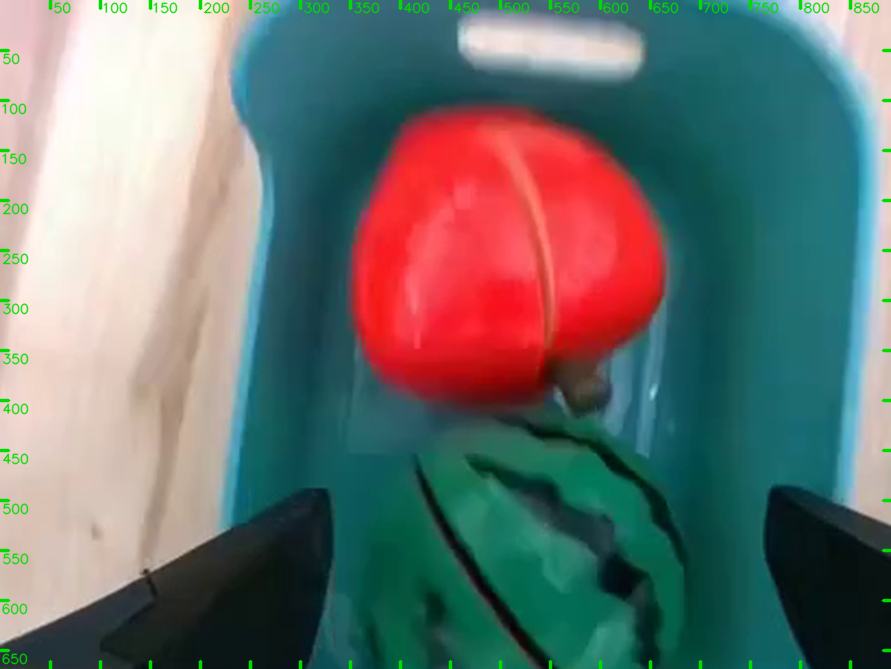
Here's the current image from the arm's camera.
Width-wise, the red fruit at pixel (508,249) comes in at 0.055 m.
